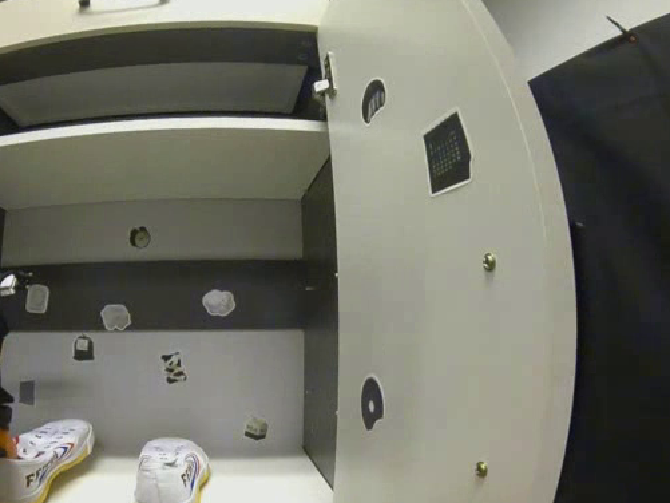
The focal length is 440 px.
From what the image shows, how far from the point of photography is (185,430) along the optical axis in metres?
0.565

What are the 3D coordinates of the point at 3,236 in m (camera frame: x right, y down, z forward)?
(-0.532, -0.058, 0.546)

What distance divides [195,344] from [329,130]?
40.4 centimetres

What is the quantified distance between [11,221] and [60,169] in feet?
0.699

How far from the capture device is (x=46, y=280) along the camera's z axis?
555 millimetres

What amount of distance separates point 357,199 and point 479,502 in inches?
10.55

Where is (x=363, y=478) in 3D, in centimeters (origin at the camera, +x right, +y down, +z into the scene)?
(3.0, 19.3, 28.5)

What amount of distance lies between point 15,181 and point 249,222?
36.7cm

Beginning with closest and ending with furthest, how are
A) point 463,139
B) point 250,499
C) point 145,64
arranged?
point 463,139 → point 250,499 → point 145,64

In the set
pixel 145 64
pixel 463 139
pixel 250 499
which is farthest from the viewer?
pixel 145 64

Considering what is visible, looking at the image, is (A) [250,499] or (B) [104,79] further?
(B) [104,79]

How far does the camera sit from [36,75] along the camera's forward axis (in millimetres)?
453

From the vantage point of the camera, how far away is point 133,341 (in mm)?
576

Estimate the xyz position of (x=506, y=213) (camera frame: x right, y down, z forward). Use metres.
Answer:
(0.074, -0.021, 0.172)

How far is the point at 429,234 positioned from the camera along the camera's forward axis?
0.778 feet

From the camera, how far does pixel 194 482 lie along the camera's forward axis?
1.163ft

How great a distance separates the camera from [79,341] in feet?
1.802

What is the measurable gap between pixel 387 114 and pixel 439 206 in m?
0.106

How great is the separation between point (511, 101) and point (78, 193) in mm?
603

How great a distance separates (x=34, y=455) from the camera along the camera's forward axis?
0.307m

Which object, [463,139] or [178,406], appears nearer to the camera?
[463,139]

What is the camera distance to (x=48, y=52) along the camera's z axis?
412 millimetres

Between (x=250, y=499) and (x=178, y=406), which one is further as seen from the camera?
(x=178, y=406)
